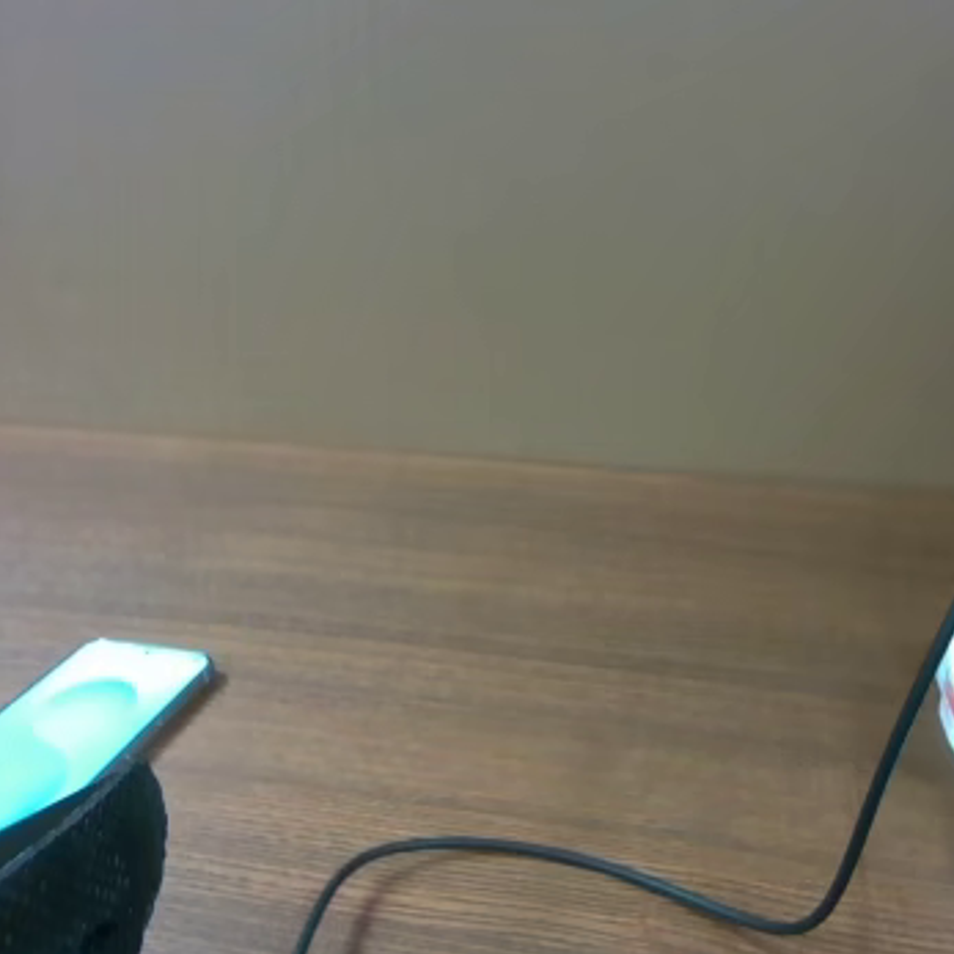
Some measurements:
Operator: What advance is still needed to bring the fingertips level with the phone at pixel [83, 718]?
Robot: 8.9 inches
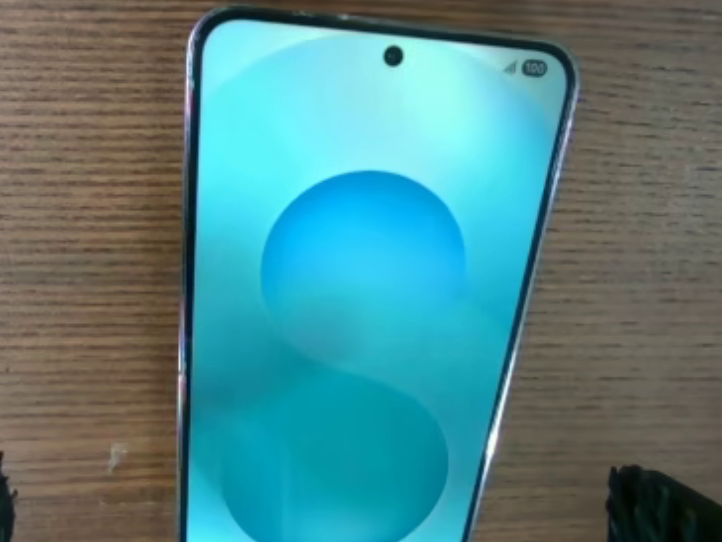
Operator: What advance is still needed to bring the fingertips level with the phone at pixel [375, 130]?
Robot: 1.9 inches
